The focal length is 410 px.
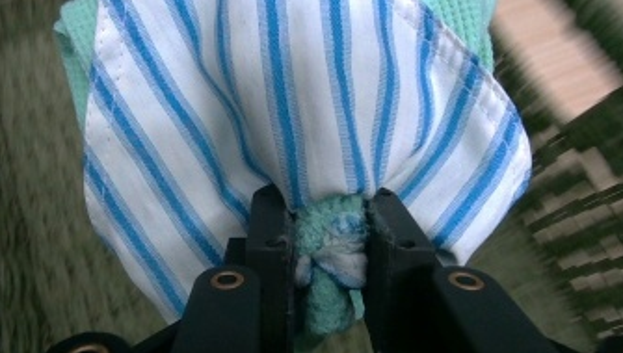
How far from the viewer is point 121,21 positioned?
0.096 meters

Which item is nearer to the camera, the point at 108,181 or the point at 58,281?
the point at 108,181

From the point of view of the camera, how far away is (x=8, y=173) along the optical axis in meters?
0.213

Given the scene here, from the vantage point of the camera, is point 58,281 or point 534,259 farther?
point 534,259

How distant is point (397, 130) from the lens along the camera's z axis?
0.310 ft

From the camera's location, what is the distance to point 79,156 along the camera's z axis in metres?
0.226

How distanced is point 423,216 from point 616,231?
0.424 feet

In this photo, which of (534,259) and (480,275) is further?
(534,259)

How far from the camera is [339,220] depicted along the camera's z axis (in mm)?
91

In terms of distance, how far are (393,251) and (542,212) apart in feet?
0.560

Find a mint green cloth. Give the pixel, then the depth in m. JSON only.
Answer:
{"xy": [330, 294], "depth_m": 0.090}

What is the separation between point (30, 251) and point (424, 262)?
0.213m

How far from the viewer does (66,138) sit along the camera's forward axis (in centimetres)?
22.9

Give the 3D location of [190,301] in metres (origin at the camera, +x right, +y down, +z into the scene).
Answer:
(-0.019, 0.020, 0.063)

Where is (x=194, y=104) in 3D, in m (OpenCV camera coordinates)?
(-0.028, -0.017, 0.097)

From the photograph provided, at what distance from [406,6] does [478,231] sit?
56 mm

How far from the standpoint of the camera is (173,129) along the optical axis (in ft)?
0.318

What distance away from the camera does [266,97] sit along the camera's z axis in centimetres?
8.7
